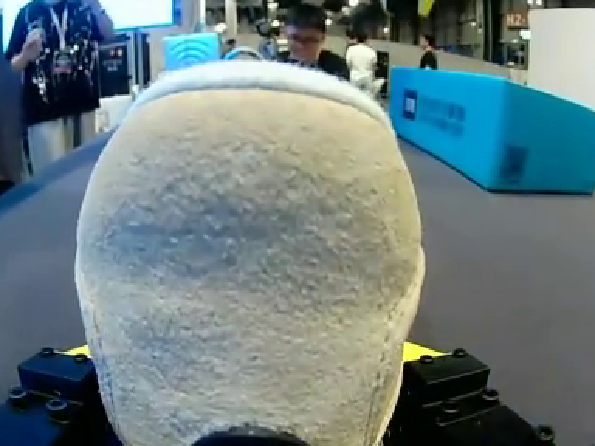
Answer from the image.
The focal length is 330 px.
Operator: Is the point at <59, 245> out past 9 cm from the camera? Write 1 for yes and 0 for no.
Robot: 1
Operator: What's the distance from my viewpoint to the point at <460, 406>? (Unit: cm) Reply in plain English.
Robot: The point at <460, 406> sits 6.8 cm from the camera.
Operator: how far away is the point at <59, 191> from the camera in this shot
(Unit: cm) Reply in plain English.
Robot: The point at <59, 191> has a depth from the camera of 31.9 cm.
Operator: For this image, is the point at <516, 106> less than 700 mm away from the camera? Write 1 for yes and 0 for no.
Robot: 1
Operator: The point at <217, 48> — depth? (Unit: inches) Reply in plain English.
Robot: The point at <217, 48> lies at roughly 111.0 in from the camera.
